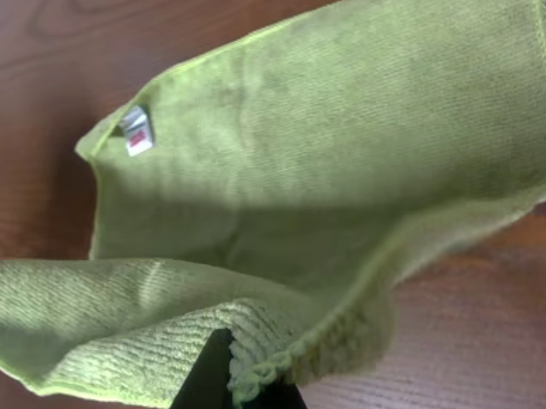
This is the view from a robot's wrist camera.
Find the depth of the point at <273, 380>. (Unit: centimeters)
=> I'd estimate 7.0 cm.
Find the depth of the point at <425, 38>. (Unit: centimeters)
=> I'd estimate 20.5 cm.
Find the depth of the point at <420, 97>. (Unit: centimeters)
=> I'd estimate 20.4 cm.
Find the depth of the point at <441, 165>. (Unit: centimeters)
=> I'd estimate 19.6 cm.
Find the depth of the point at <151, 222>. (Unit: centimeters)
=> I'd estimate 30.4 cm.
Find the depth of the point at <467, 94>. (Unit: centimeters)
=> I'd estimate 19.3 cm.
